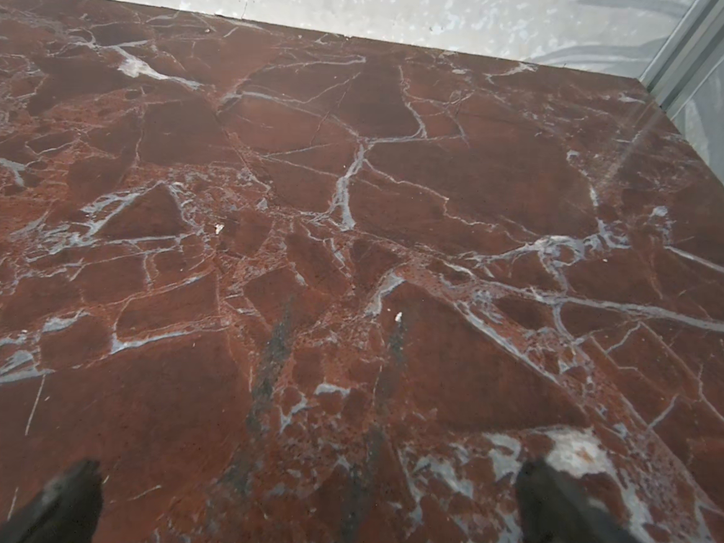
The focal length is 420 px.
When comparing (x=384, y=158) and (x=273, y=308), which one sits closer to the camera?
(x=273, y=308)

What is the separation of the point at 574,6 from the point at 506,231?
27.4 centimetres

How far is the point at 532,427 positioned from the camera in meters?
0.193

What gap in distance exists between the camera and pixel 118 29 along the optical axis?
0.311 metres

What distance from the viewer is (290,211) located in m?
0.235

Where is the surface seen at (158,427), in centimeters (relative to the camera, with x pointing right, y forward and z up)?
(-7.9, 15.6, -5.6)

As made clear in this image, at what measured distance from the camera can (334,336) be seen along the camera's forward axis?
19.6 centimetres

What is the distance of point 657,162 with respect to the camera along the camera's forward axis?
0.340 meters

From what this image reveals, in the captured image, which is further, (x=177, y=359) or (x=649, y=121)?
(x=649, y=121)

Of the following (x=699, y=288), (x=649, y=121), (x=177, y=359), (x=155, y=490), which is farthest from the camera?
(x=649, y=121)

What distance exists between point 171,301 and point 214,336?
1.05 inches

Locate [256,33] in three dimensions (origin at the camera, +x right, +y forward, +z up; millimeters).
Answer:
(-94, 348, 197)

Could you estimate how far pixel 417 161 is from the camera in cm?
28.5

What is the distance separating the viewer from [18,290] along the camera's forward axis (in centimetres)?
17.1

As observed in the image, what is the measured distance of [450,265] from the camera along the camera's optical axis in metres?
0.236

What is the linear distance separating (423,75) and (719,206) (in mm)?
224

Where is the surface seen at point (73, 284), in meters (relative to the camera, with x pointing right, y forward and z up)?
(-0.134, 0.179, -0.006)

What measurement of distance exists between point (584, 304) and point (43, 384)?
25.7cm

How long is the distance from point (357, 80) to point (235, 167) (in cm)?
14.1

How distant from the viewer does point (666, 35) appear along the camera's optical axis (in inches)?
16.73

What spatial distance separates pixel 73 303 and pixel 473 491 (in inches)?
7.17

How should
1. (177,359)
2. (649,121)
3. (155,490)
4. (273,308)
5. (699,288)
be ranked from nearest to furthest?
(155,490) → (177,359) → (273,308) → (699,288) → (649,121)

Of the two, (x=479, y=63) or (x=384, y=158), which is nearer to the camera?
(x=384, y=158)
